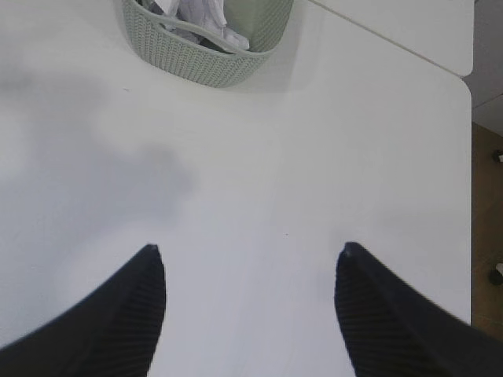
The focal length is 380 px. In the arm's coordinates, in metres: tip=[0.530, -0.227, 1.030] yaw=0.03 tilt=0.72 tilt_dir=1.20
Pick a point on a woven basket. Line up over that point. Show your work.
Woven basket: pixel (206, 63)
Where the gripper would land: (155, 262)
Error right in the image: about 0.034 m
Error up in the image: about 0.182 m
Image right, in the arm's axes = (cos(yaw), sin(yaw)) = (cos(0.03), sin(0.03)) = (1.000, 0.030)
Image up, in the arm's axes = (-sin(yaw), cos(yaw)) = (-0.030, 1.000)
Move = error right * image right + error up * image up = 0.034 * (1.000, 0.030) + 0.182 * (-0.030, 1.000) = (0.029, 0.183) m
New position = tip + move = (0.530, -0.227) + (0.029, 0.183) = (0.559, -0.044) m
Length of the move = sqrt(0.029^2 + 0.183^2) = 0.185 m
Lined up before the move (within 0.02 m)? 0.185 >= 0.02, so no
